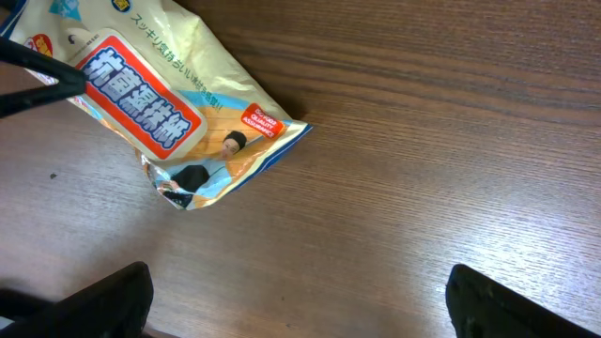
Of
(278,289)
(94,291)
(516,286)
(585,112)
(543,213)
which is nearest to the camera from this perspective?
(94,291)

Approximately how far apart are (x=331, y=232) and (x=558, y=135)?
17.5 cm

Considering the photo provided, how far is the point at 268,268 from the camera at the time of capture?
292mm

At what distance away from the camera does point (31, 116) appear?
309 millimetres

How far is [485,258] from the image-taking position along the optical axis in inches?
9.34

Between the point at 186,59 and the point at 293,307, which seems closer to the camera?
the point at 186,59

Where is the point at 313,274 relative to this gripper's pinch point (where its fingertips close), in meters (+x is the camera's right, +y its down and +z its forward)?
(0.014, 0.064, 0.187)

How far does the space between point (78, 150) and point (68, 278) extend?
179mm

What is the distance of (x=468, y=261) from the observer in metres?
0.242

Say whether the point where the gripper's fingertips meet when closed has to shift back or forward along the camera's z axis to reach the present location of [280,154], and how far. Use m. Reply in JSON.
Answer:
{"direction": "forward", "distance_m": 0.135}

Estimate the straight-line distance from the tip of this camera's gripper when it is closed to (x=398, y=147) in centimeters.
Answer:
16.1

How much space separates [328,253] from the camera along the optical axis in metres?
0.271

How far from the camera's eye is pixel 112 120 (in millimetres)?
211

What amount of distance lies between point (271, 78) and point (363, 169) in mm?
101

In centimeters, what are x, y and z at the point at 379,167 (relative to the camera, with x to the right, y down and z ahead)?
(6.4, 0.0, 23.6)

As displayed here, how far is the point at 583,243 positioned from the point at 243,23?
0.296m

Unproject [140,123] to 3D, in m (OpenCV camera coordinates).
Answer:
(-0.113, -0.032, 0.217)

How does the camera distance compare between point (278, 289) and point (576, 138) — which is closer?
point (576, 138)

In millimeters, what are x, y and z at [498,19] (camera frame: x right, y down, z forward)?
(126, -94, 190)

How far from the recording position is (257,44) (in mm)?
231

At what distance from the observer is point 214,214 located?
28.9 cm

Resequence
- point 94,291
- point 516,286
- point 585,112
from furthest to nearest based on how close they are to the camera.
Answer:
1. point 516,286
2. point 585,112
3. point 94,291

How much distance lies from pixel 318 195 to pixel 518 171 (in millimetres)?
146

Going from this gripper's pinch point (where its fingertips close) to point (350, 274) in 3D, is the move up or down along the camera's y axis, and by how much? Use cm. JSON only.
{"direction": "down", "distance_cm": 6.1}

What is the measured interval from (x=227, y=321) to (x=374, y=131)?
0.255 meters

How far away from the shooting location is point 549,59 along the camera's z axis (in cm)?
18.9

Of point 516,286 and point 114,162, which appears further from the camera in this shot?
point 114,162
